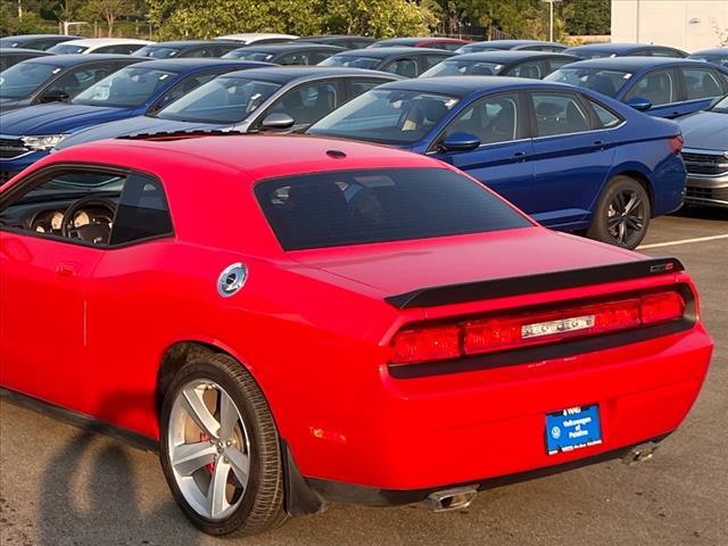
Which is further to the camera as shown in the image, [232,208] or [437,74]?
[437,74]

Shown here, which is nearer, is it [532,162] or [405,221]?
[405,221]

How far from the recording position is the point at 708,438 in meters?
6.79

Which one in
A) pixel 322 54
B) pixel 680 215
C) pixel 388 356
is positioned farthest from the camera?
pixel 322 54

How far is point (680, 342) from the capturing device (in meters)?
5.54

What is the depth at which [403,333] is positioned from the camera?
192 inches

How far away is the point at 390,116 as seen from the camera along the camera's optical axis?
39.6 ft

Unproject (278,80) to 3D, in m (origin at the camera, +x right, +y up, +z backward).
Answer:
(-0.88, 1.98, -14.99)

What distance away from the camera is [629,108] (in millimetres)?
13055

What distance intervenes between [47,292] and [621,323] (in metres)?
2.50

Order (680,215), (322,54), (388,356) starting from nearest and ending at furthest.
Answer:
(388,356)
(680,215)
(322,54)

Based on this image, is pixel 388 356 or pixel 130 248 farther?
pixel 130 248

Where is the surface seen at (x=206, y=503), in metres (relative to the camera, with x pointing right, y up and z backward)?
(-0.60, -0.87, -5.55)

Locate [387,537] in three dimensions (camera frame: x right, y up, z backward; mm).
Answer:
(88, -994, -5500)

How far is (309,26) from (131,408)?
39.0 metres

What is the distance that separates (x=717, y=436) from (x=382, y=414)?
102 inches

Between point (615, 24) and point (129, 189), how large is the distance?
66.2 metres

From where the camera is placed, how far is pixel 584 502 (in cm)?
588

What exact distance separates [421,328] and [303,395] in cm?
48

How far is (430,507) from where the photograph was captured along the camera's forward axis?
501cm

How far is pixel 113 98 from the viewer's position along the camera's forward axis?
1662cm

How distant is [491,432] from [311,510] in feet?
2.40

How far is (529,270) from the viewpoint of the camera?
5.39 meters
